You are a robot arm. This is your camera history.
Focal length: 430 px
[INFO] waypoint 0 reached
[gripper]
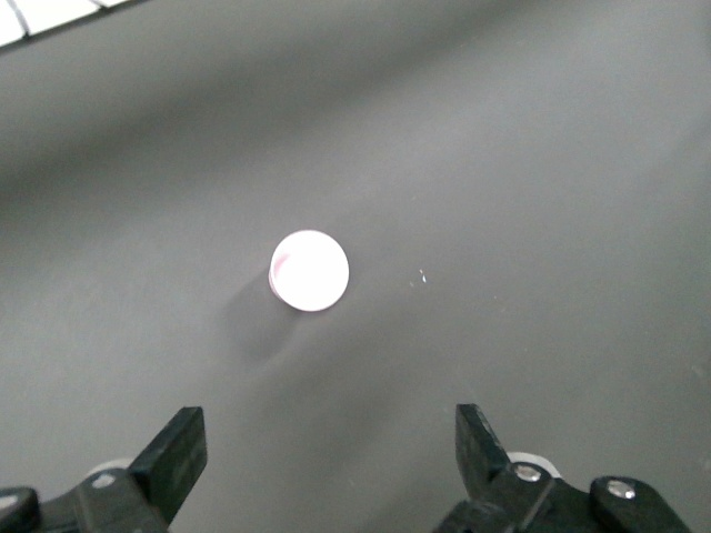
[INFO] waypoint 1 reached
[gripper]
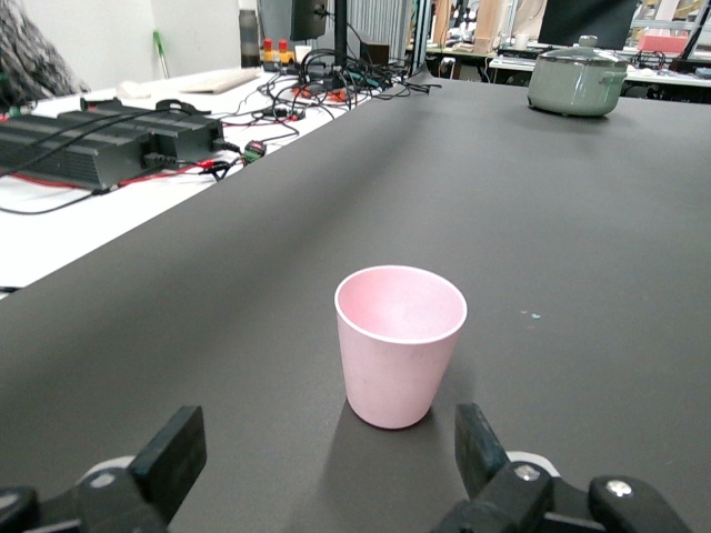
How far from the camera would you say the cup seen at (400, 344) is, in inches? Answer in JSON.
{"value_in": 8.6}
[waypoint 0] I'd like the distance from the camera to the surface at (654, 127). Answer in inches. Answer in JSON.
{"value_in": 28.9}
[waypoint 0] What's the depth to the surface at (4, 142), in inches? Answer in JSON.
{"value_in": 15.9}
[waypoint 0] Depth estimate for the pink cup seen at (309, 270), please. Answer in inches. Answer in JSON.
{"value_in": 16.5}
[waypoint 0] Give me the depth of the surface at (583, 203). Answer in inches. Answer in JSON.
{"value_in": 25.9}
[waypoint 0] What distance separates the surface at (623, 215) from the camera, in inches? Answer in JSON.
{"value_in": 27.0}
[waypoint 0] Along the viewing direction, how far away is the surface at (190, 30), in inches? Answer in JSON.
{"value_in": 18.7}
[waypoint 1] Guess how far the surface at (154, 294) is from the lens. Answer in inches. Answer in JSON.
{"value_in": 14.9}
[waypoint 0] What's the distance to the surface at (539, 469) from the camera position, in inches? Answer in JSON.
{"value_in": 4.1}
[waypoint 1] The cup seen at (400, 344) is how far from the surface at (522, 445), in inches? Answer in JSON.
{"value_in": 4.6}
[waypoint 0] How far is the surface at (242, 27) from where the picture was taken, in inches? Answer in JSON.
{"value_in": 19.6}
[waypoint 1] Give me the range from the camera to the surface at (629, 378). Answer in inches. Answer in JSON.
{"value_in": 12.6}
